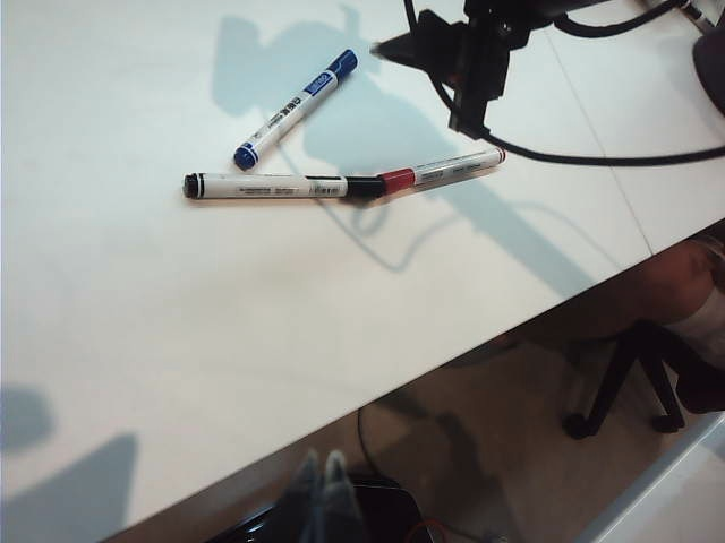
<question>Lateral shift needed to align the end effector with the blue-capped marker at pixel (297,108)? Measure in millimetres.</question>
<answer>49 millimetres left</answer>
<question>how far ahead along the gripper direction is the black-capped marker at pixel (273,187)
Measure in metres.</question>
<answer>~0.272 metres</answer>
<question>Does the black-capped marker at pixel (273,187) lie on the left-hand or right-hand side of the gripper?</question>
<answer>left</answer>
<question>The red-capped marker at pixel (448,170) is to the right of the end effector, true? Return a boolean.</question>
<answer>true</answer>
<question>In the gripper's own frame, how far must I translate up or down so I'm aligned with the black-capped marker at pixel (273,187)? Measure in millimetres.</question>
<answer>40 millimetres down</answer>
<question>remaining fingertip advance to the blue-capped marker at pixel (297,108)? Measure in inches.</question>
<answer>~12.8 inches</answer>
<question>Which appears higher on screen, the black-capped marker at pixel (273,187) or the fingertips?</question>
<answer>the black-capped marker at pixel (273,187)</answer>
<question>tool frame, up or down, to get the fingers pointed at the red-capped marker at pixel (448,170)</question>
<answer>down</answer>
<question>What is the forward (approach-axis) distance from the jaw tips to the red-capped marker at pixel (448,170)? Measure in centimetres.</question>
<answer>~35.8 centimetres</answer>
